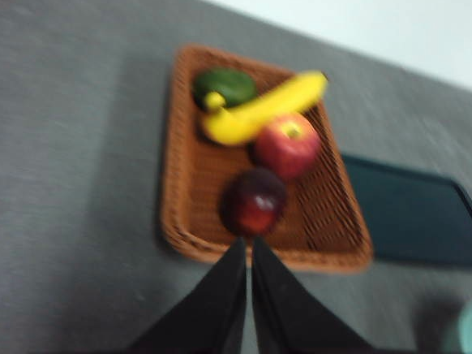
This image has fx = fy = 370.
To bring the plum at column 254, row 200 over to the red fruit at column 288, row 144, does the robot need to move it down or up in the image?
Answer:
up
To end up at the basket at column 186, row 168, should the red fruit at column 288, row 144 be nudged left or right?
Answer:
left
Work out the camera-relative left/right, up/down and forward/back move that takes the basket at column 186, row 168 to the spot where the plum at column 254, row 200 is. Give it in centimeters. Count left and down and forward as positive.
Answer:
(-6.4, 2.8, -2.8)
